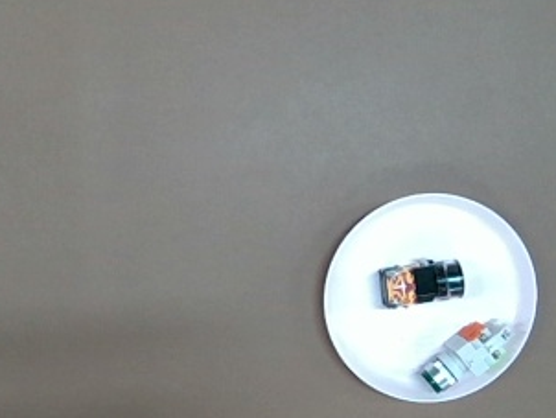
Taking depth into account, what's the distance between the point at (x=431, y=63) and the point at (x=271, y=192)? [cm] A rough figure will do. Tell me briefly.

Best guess: 18 centimetres.

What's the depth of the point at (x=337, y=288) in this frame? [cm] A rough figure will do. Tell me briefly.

Around 64 centimetres.

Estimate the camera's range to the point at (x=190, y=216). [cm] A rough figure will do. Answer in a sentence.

It's about 64 centimetres away.

